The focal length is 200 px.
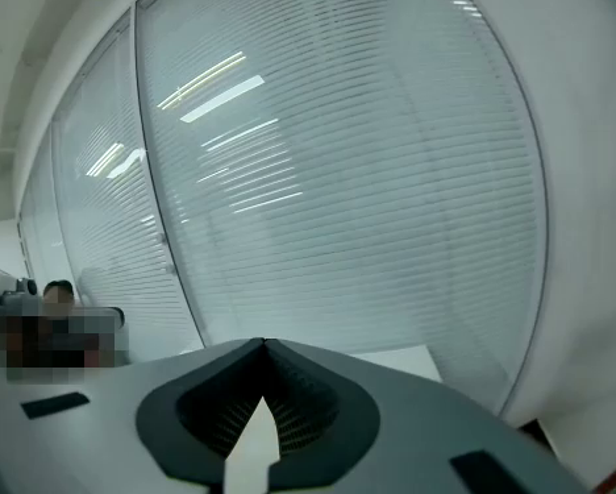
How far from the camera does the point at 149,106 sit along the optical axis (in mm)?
453

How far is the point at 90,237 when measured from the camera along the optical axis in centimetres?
62.8

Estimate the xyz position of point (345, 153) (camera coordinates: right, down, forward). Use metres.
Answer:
(0.088, -0.206, 0.422)

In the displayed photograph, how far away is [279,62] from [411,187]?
0.438 m

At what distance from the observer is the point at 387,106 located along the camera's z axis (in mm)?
383

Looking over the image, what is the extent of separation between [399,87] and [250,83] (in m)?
0.359

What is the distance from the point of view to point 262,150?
1.467ft

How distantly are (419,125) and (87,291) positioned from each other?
1.688 meters

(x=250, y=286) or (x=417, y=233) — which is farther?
(x=250, y=286)

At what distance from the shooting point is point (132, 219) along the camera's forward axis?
1.805ft

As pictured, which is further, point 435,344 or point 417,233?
point 435,344

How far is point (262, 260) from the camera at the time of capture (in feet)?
1.675

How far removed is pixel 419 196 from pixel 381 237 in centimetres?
12.4

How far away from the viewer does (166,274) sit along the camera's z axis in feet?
1.873

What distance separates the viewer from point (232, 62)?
398mm

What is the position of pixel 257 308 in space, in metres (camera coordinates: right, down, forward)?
(-0.143, 0.180, 0.546)

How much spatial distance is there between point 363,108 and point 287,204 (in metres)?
0.282

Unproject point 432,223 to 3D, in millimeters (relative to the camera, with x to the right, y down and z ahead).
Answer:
(282, -52, 426)

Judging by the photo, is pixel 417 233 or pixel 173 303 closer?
pixel 417 233

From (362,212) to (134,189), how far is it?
2.417 feet

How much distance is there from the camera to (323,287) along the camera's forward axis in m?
0.499
